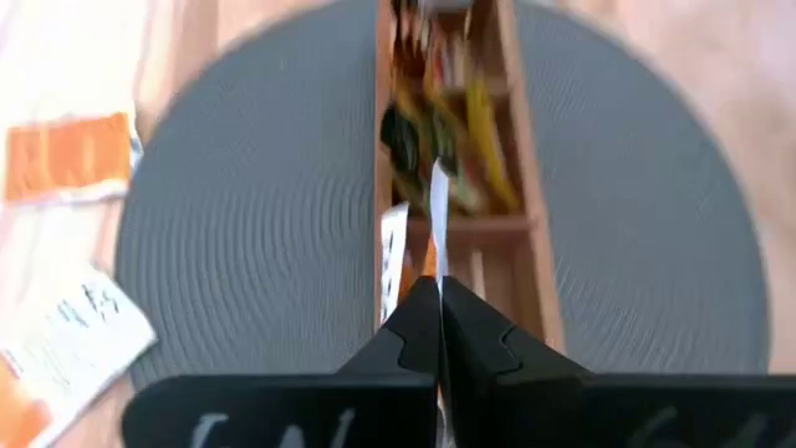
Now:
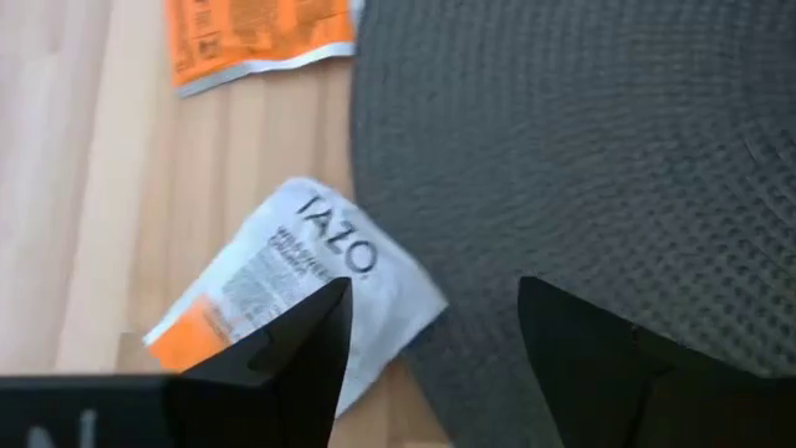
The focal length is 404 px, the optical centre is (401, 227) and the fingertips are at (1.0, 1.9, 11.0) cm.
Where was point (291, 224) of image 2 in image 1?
[70, 296]
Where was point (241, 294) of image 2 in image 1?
[30, 341]
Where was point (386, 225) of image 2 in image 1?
[128, 292]
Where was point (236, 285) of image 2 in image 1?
[28, 336]
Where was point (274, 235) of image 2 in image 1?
[60, 304]
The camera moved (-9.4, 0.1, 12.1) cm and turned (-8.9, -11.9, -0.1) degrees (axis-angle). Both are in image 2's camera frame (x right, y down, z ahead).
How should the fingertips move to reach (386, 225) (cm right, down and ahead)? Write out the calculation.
In image 1: (128, 292)
Lens distortion: small
Without the rotation = (128, 292) rotated by (8.9, 11.9, 0.1) degrees = (239, 225)
Shift in x = 239 - 386 = -147 px
Pixels from centre = 239 - 401 = -162 px
Depth = (focal length × move right - pixels from centre × move ahead) / shift = (404 × (-9.4) - (-162) × 12.1) / (-147) = (-3797.6 - (-1960.2)) / (-147) = -1837.4 / (-147) = 12.5 cm
Right of the camera = (x - centre x) × depth / focal length = (386 - 401) × 12.5 / 404 = -0.5 cm
Down from the camera = (y - centre y) × depth / focal length = (225 - 227) × 12.5 / 404 = -0.1 cm
From the fingertips = (right, down, depth) - fingertips = (-0.5, -0.1, 12.5) - (1.0, 1.9, 11.0) = (-1.5, -2.0, 1.5) cm
Between the fingers? no
